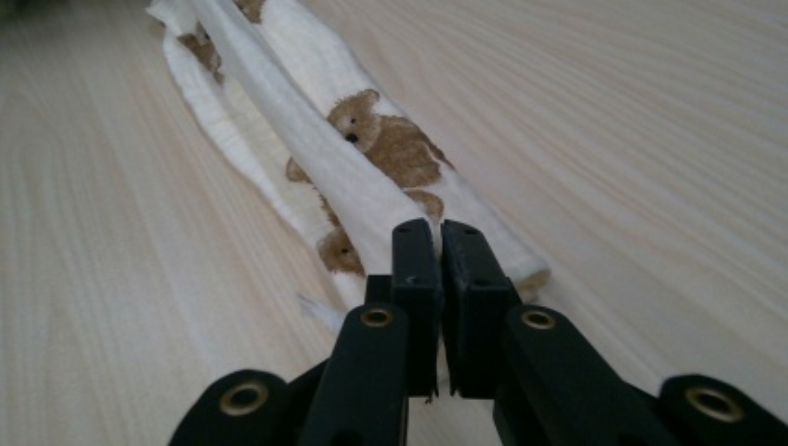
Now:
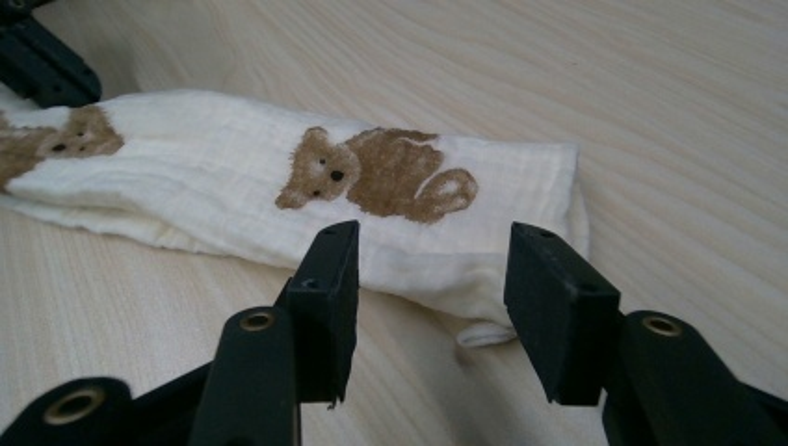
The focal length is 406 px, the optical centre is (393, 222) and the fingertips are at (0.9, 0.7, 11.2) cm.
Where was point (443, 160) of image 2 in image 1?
[495, 44]
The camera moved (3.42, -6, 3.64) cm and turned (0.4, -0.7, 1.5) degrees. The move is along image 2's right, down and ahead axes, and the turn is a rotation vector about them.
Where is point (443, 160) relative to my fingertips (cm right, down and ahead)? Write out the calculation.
Match in image 1: (495, 44)
Lens distortion: small
With the camera's turn undone = (495, 44) rotated by (-0.4, 0.7, -1.5) degrees = (495, 44)
Shift in y = 44 - 160 = -116 px
Pixels from centre = 44 - 222 = -178 px
Depth = (focal length × move down - pixels from centre × move ahead) / shift = (406 × (-6) - (-178) × 3.64) / (-116) = (-2436 - (-647.92)) / (-116) = -1788.08 / (-116) = 15.4 cm
Right of the camera = (x - centre x) × depth / focal length = (443 - 393) × 15.4 / 406 = 1.9 cm
Down from the camera = (y - centre y) × depth / focal length = (160 - 222) × 15.4 / 406 = -2.4 cm
From the fingertips = (right, down, depth) - fingertips = (1.9, -2.4, 15.4) - (0.9, 0.7, 11.2) = (1.0, -3.1, 4.2) cm
Between the fingers? no
